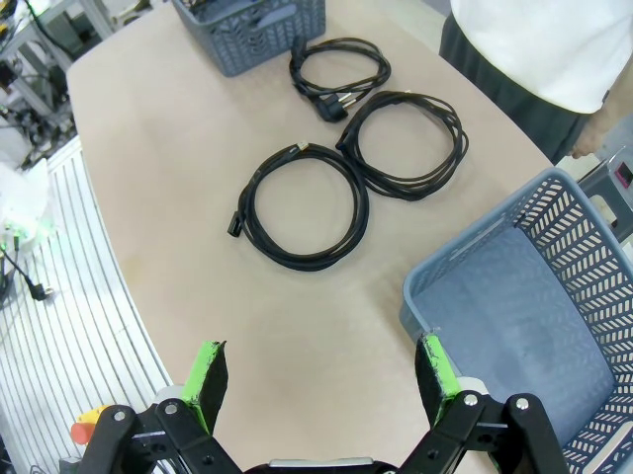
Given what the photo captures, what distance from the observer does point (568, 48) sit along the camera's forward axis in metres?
0.34

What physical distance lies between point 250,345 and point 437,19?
2205 millimetres

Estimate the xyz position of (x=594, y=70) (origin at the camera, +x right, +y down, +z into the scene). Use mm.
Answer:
(391, -245, 349)

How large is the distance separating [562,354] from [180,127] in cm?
62.9

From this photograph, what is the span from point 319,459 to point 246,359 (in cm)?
14.3

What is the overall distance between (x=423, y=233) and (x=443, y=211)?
0.134 feet

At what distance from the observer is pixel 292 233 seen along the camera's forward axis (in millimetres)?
438

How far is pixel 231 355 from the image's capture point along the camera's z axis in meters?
0.40

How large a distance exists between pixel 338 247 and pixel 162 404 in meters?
0.33

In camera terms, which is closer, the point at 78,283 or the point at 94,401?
the point at 94,401

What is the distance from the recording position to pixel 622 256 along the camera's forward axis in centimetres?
26.7

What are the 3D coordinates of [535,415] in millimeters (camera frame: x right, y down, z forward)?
(61, 48, 78)

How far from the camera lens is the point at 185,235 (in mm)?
453

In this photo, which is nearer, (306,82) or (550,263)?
(550,263)

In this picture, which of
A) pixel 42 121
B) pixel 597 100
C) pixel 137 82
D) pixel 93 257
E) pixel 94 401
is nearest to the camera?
pixel 597 100

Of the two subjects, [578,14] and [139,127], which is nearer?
[578,14]

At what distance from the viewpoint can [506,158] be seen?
44.7 centimetres

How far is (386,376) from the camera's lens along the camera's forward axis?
37.3 centimetres

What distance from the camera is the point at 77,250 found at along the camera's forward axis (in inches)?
24.73

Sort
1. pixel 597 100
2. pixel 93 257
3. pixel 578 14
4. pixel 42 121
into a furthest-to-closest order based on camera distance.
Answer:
pixel 42 121, pixel 93 257, pixel 597 100, pixel 578 14

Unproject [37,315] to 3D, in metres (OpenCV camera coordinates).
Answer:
(-0.602, 0.153, 0.590)

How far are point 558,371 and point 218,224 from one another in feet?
1.55

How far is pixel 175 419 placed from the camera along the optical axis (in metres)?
0.09
